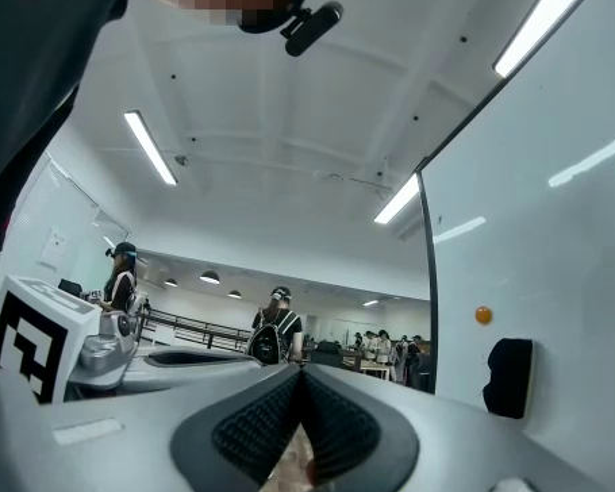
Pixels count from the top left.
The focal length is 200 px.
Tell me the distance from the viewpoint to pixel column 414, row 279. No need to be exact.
442 cm.
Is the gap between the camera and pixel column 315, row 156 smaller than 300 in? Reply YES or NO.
YES.
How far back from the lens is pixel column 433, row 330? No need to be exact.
38 cm.
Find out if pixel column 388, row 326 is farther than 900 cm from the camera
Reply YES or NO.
NO.
